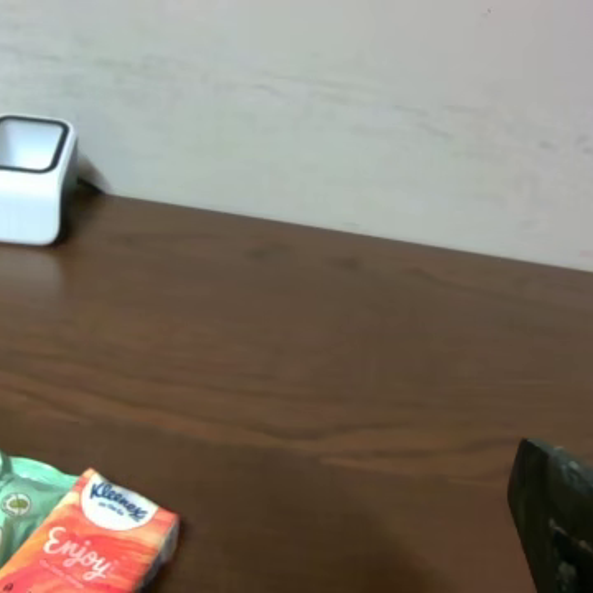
[request] If the pale teal foil packet seen at (18, 486) were moved to the opposite side of the gripper, would it then be to the left of the gripper from the camera's view?
[reply] no
[request] The pale teal foil packet seen at (18, 486) would fall on which page of a book spread, right or left, if the image is printed as-is?
[reply] left
